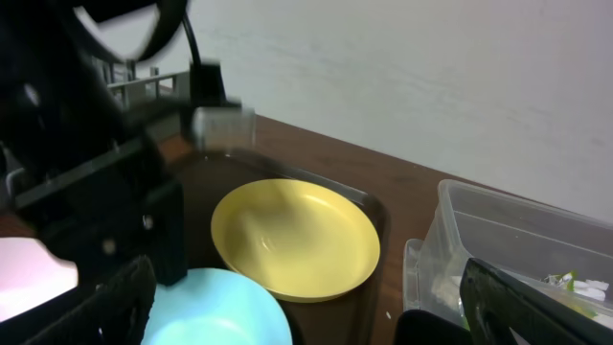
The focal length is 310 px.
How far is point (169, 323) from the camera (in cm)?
23.1
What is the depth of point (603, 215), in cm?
52.9
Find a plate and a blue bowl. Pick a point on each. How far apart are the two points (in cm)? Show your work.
Plate: at (297, 240), depth ≈ 35.1 cm
Blue bowl: at (215, 310), depth ≈ 24.4 cm
Offset in the image plane ≈ 7.0 cm
Depth offset = 35.1 − 24.4 = 10.7 cm
Total distance = √(offset in the image plane² + depth offset²) = √(7.0² + 10.7²) = 12.8 cm
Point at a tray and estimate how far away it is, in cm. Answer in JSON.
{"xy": [332, 321], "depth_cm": 27.3}
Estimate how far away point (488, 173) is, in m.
0.564
